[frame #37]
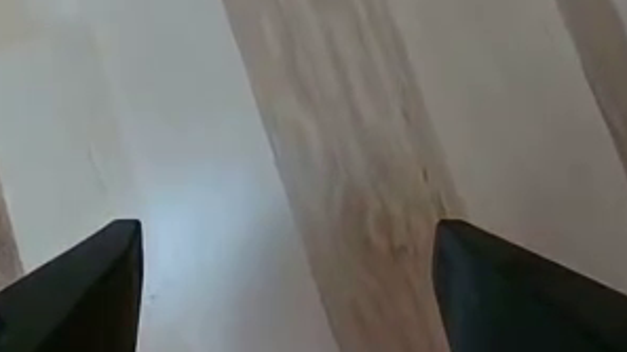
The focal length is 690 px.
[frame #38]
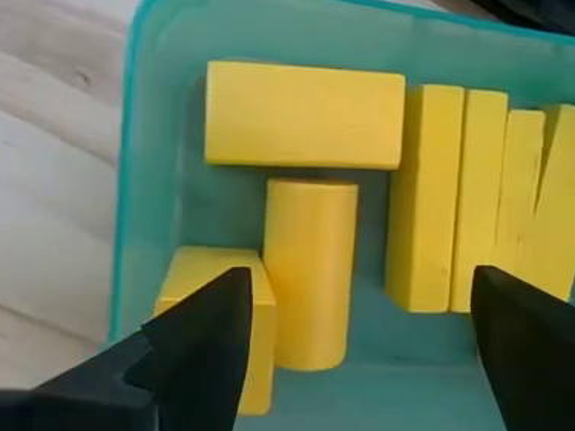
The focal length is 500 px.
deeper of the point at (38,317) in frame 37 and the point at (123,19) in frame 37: the point at (123,19) in frame 37
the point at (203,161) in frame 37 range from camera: 20.5 cm
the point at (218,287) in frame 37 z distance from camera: 20.3 cm
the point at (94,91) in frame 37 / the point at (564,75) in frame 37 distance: 13.9 cm
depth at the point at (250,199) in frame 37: 20.4 cm
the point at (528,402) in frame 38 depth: 8.0 cm
